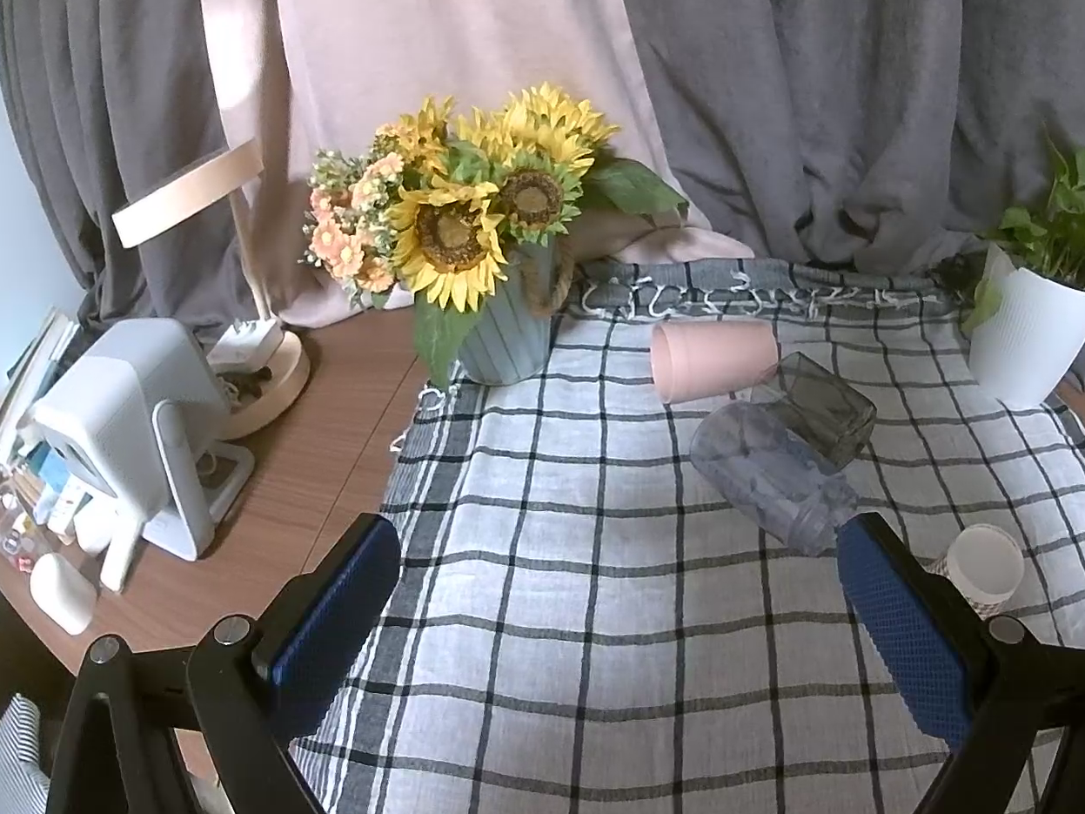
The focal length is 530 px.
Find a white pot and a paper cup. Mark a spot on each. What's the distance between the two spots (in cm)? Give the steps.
White pot: at (1032, 338), depth ≈ 40.2 cm
Paper cup: at (699, 358), depth ≈ 46.1 cm
Gap in the image plane ≈ 33.1 cm
Depth gap = 46.1 - 40.2 = 5.9 cm
Total distance = √(gap in the image plane² + depth gap²) = √(33.1² + 5.9²) = 33.6 cm
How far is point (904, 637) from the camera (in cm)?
7.3
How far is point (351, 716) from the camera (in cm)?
26.9
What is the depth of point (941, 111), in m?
0.412
